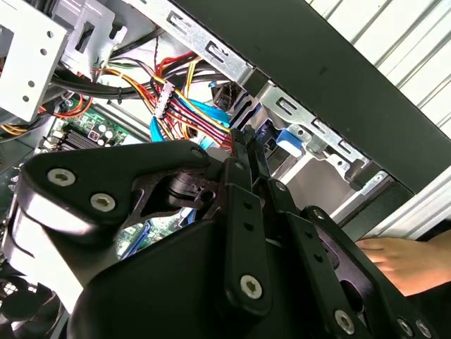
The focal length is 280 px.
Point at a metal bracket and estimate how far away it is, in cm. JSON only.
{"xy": [162, 12], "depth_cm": 13.1}
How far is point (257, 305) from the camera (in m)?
0.061
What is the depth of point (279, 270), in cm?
8.3
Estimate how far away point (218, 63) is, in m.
0.143
